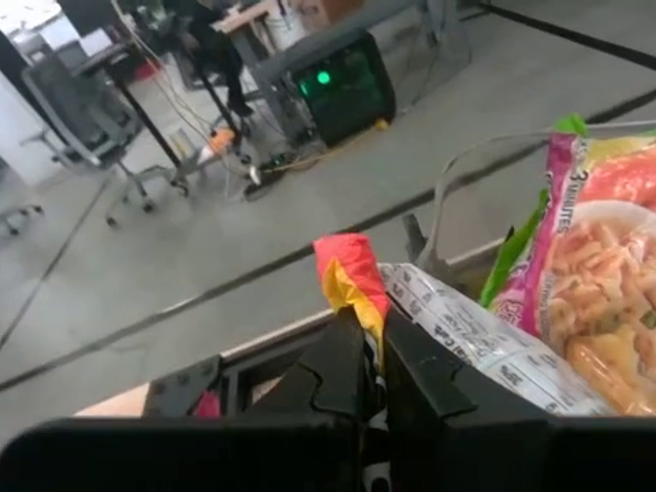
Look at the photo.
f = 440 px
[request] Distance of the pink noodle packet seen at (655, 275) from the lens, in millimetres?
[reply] The depth is 112 mm.
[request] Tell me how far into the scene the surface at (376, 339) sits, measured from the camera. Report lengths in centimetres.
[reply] Depth: 8.9 cm.
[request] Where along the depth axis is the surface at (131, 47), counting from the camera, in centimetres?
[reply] Maybe 266.6 cm.
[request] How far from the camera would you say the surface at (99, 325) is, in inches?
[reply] That's 93.0 in.
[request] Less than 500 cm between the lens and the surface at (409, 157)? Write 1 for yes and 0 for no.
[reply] 1
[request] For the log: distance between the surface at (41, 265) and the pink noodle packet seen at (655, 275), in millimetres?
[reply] Around 4045 mm, point to point.
